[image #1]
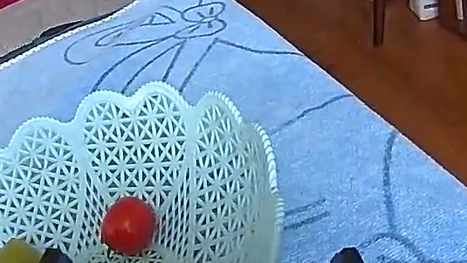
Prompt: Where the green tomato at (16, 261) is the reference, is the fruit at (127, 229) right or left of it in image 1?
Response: right

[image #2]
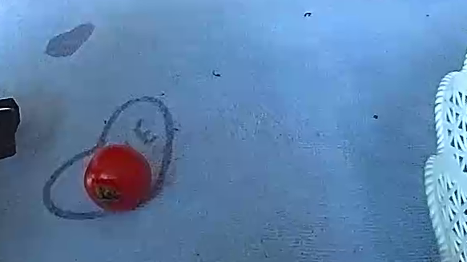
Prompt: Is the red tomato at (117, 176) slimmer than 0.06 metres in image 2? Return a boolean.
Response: true

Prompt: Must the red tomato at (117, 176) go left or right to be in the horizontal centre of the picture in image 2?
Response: right

